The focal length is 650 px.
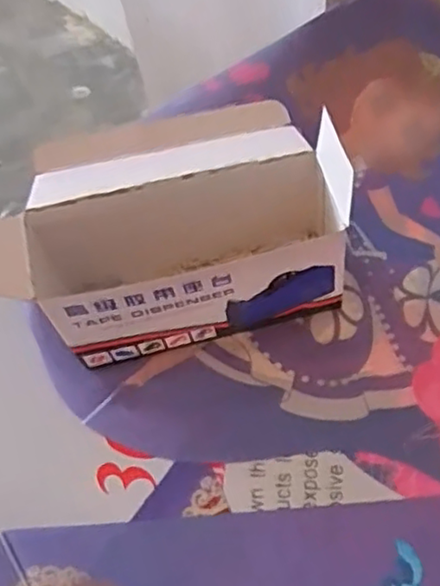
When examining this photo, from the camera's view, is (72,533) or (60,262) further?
(60,262)

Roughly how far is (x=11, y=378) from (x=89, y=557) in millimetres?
163

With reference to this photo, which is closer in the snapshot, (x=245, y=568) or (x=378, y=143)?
(x=245, y=568)

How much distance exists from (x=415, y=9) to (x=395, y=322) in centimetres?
32.6

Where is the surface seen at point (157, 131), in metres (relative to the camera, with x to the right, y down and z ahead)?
(-0.045, -0.125, 0.539)

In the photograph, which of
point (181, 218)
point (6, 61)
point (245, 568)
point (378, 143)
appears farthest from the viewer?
point (6, 61)

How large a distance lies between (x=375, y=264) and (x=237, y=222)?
12.1cm

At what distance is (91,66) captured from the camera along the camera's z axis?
1427 mm

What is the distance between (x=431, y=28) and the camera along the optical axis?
0.628m

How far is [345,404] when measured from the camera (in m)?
0.473

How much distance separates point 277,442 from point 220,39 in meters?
0.823

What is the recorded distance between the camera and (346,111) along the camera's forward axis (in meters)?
0.616

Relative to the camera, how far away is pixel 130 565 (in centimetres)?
43.1

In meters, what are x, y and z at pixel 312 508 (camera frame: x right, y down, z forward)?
(0.065, 0.151, 0.436)

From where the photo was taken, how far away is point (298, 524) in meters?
0.431

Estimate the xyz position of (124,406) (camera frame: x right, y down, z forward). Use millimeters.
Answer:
(-70, 87, 499)

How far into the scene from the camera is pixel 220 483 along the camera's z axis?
0.455 m

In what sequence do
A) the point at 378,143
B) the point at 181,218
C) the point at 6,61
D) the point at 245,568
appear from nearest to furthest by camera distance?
the point at 245,568
the point at 181,218
the point at 378,143
the point at 6,61

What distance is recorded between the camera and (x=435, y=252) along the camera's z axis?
53.8 centimetres

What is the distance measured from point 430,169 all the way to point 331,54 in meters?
0.147

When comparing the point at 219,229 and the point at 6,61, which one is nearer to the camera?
the point at 219,229

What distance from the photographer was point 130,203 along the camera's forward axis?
490 mm

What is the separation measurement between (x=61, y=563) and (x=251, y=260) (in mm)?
239
